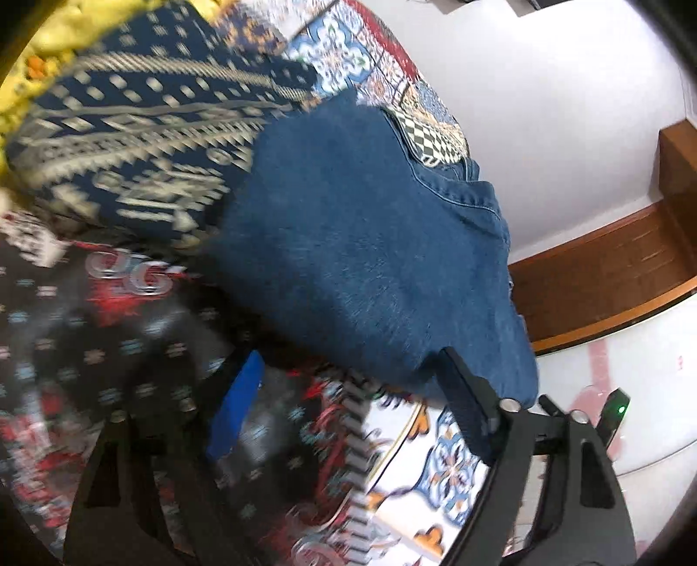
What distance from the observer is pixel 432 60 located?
889mm

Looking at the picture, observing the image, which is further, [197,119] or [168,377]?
[197,119]

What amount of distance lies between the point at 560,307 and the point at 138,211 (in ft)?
7.25

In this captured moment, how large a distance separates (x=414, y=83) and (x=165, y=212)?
54.6 centimetres

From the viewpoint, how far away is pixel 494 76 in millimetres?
875

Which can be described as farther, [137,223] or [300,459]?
[300,459]

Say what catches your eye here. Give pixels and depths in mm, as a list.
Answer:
- dark patterned cloth [144, 131]: 91 mm

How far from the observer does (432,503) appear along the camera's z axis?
0.405 feet

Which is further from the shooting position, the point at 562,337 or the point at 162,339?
the point at 562,337

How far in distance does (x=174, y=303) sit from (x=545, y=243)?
2.46 meters

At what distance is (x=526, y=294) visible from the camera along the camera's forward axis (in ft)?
5.93

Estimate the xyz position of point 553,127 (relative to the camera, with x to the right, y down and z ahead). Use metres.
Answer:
(1.166, -0.878, 0.998)

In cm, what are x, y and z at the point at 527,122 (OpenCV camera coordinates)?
(97.9, -87.7, 103.8)

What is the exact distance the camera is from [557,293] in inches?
62.63

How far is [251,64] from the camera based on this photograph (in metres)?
0.18

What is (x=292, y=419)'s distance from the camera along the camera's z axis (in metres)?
0.11

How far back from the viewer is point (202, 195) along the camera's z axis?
0.333 feet

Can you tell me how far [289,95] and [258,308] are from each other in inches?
9.80
